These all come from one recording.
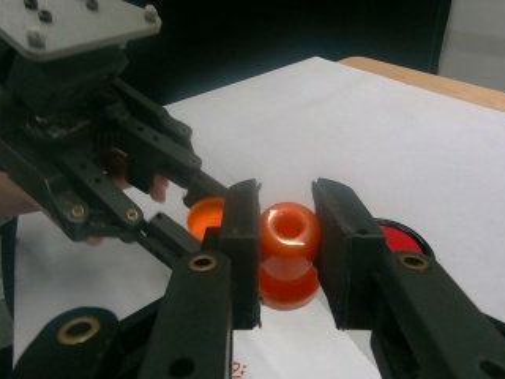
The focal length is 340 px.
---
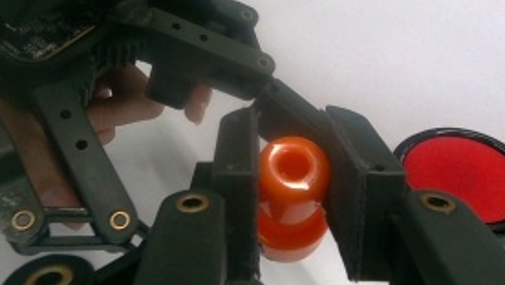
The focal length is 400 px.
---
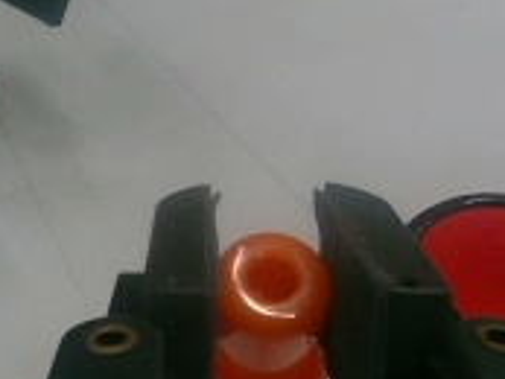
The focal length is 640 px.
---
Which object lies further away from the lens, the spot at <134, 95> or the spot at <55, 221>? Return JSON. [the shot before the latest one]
{"answer": "spot at <134, 95>"}
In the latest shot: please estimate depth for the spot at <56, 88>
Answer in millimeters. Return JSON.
{"answer_mm": 333}
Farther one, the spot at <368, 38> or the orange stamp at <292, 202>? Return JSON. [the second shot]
{"answer": "spot at <368, 38>"}
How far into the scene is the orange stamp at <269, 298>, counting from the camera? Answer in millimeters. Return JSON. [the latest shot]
{"answer_mm": 94}
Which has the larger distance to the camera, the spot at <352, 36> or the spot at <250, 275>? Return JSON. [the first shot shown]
{"answer": "spot at <352, 36>"}
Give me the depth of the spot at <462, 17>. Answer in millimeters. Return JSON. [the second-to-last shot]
{"answer_mm": 322}
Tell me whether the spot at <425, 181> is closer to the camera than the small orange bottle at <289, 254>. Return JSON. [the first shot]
{"answer": false}
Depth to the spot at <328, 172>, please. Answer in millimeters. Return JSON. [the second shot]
{"answer_mm": 92}
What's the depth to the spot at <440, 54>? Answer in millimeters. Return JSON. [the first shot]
{"answer_mm": 1582}
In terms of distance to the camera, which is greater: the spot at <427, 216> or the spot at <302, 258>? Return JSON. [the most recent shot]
{"answer": "spot at <427, 216>"}
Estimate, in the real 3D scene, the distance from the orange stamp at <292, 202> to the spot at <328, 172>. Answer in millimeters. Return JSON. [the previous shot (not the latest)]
{"answer_mm": 11}
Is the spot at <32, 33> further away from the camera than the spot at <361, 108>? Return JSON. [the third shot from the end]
{"answer": false}
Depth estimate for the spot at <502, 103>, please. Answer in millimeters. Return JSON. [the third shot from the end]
{"answer_mm": 426}
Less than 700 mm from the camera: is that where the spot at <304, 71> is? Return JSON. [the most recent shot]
{"answer": true}
